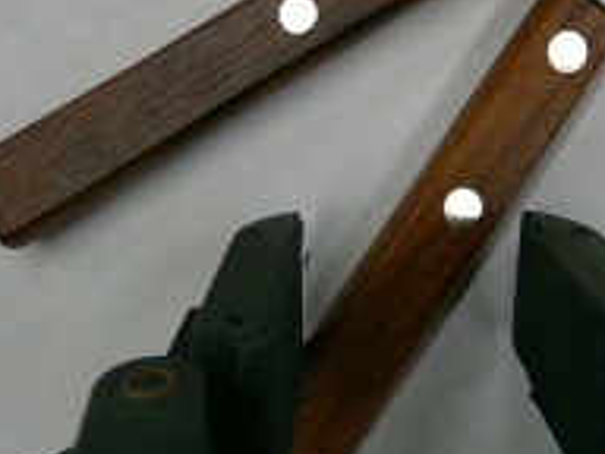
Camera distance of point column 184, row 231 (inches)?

Around 4.7 in.

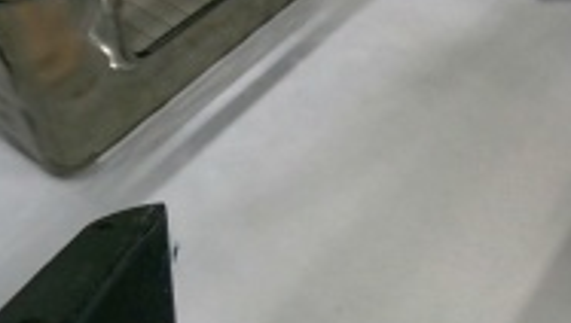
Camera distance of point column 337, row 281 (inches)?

Around 8.4 in.

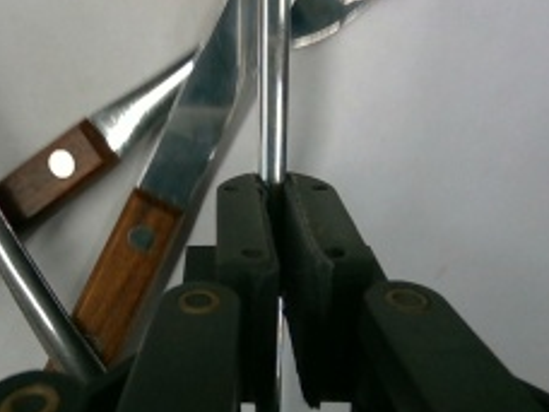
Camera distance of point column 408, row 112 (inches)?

Around 5.0 in.

